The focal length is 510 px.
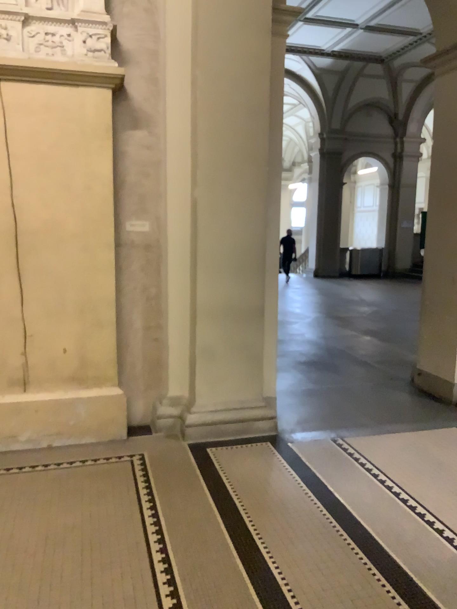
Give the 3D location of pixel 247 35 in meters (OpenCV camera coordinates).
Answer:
(0.14, -1.86, 3.65)

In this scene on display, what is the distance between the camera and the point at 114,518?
279 cm

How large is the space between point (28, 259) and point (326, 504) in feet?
8.20

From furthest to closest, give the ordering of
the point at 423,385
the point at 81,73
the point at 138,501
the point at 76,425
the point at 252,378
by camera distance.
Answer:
1. the point at 423,385
2. the point at 252,378
3. the point at 76,425
4. the point at 81,73
5. the point at 138,501

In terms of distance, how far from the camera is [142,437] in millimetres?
3873

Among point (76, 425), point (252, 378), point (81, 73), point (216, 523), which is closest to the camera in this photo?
point (216, 523)

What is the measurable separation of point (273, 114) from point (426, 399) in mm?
2867

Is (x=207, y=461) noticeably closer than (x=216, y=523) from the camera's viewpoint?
No

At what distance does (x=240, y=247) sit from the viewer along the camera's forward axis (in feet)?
12.6

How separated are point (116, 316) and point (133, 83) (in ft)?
5.71

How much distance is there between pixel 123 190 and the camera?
3.89 metres

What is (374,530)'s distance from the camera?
8.87 ft

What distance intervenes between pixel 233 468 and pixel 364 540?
102 centimetres

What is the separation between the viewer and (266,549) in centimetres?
254

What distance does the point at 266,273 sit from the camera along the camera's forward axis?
4.11 metres

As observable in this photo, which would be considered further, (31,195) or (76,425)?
(76,425)

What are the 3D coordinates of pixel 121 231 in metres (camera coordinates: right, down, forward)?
(-0.81, -0.51, 3.94)

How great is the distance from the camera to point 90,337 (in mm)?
3717

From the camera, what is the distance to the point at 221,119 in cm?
364

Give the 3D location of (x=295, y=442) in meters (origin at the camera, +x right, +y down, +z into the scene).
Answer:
(0.50, 1.08, 3.83)

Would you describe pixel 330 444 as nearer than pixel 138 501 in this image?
No

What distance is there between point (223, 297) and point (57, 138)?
1600 millimetres

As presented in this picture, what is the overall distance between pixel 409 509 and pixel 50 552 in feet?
6.33
